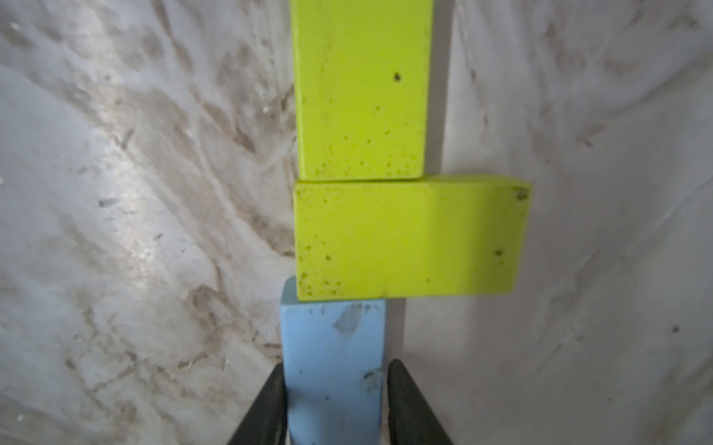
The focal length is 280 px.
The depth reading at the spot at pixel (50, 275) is 7.6 cm.
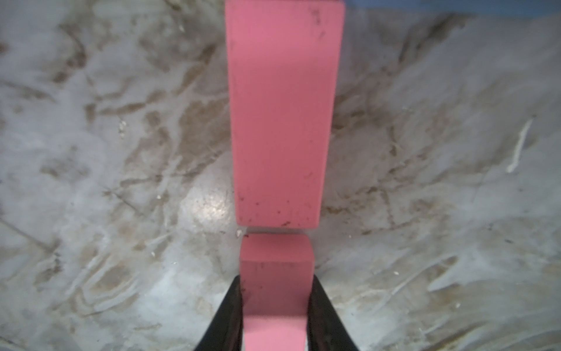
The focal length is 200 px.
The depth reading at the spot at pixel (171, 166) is 7.8 cm.
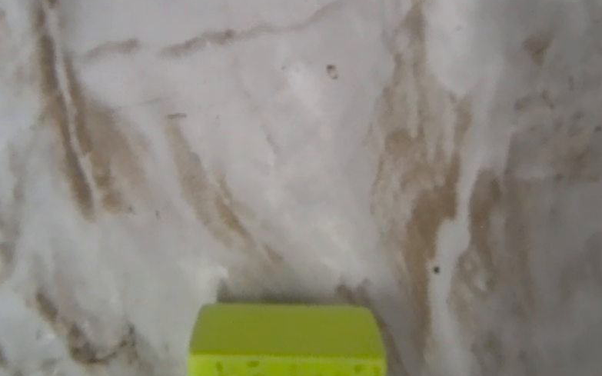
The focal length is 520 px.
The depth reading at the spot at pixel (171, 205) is 9.0 cm.
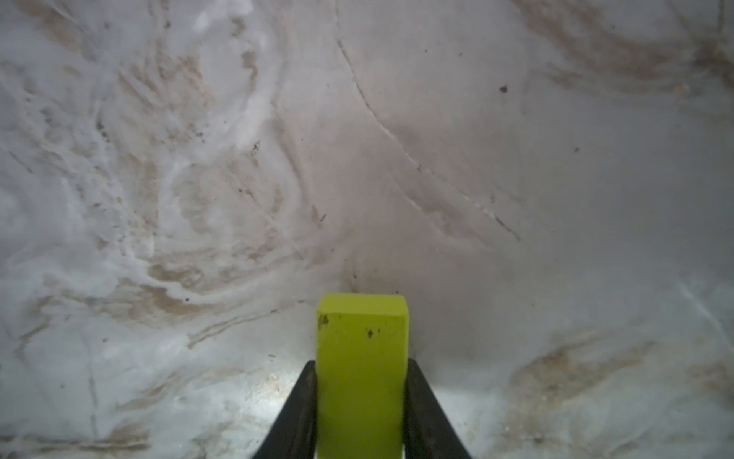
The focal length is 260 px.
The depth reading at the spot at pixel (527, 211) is 9.9 cm.
